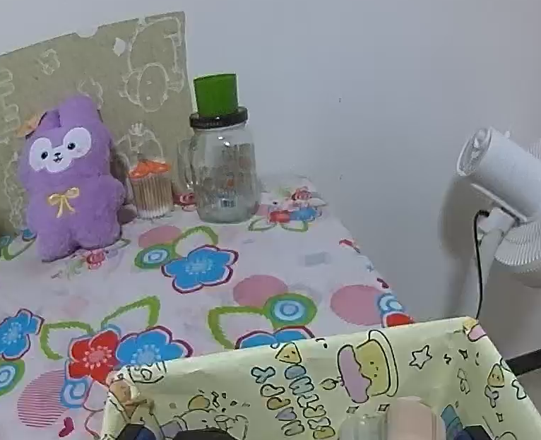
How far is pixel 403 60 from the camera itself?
2.164 ft

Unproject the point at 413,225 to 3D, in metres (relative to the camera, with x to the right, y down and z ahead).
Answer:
(0.268, 0.005, 0.794)

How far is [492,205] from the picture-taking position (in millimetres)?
639

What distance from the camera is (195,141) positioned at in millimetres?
531

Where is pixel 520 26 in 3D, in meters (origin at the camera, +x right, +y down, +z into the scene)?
(0.440, -0.387, 0.657)

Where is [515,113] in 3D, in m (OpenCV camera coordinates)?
(0.460, -0.229, 0.731)

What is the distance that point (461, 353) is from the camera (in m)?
0.213

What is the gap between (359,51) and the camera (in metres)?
0.644

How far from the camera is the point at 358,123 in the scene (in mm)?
694

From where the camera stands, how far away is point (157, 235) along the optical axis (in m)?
0.551

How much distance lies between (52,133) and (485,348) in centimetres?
56.4

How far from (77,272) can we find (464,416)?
1.468 feet

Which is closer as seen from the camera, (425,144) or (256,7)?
(256,7)

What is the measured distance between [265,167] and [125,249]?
269 millimetres

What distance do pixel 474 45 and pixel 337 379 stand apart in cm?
68.2

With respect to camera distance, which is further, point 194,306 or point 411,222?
point 411,222

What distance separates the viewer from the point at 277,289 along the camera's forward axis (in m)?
0.419

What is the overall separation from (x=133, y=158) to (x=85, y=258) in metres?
0.191

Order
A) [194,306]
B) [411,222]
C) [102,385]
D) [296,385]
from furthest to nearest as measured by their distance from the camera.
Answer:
1. [411,222]
2. [194,306]
3. [102,385]
4. [296,385]

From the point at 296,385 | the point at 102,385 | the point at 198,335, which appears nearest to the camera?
the point at 296,385

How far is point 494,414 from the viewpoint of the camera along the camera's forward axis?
0.575 feet

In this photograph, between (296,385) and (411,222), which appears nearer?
(296,385)

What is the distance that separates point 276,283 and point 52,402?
9.46 inches
